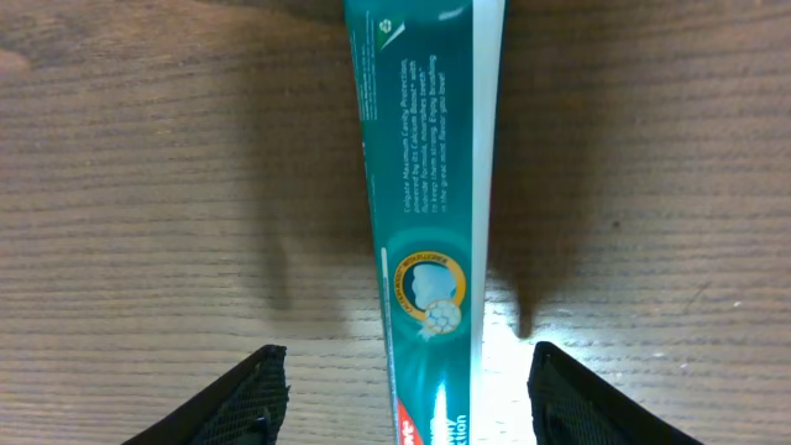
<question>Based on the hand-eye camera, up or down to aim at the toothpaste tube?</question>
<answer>Needs to go up.</answer>
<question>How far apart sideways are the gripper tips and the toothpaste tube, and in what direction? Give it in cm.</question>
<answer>For the toothpaste tube: 0.6 centimetres right.</answer>
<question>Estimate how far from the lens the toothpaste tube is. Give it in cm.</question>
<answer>Its depth is about 6.8 centimetres.</answer>
